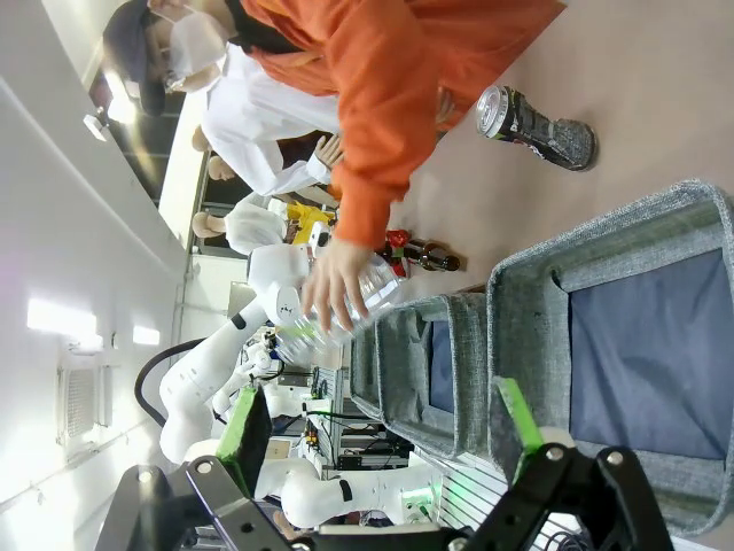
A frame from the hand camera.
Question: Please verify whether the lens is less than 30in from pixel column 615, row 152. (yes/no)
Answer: yes

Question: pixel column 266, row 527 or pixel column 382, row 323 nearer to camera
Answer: pixel column 266, row 527

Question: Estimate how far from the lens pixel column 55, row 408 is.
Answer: 79.5in

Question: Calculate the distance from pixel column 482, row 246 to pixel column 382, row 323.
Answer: 9.6in

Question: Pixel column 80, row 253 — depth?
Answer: 93.4in

